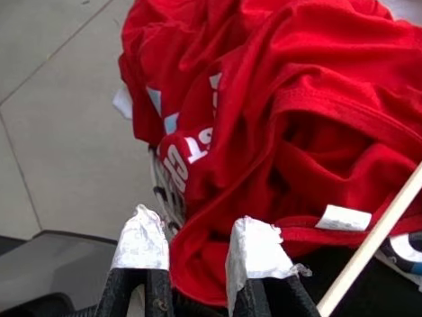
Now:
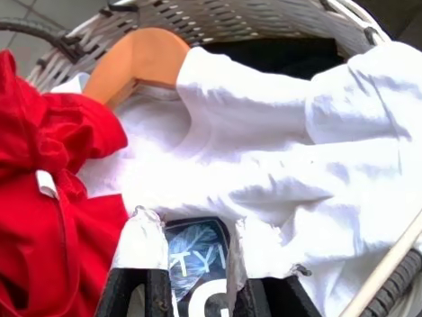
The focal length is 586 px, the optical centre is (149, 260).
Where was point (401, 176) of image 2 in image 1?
out of view
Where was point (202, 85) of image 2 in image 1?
out of view
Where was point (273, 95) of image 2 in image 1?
out of view
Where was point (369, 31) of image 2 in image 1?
out of view
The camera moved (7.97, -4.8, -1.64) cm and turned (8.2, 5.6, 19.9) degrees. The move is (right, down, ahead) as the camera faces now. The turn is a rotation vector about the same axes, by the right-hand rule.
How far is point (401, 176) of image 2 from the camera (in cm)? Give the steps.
Match in image 1: out of view, so can't triangulate
Depth ≈ 30.2 cm
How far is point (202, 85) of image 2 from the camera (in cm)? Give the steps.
Match in image 1: out of view, so can't triangulate
Depth ≈ 39.1 cm
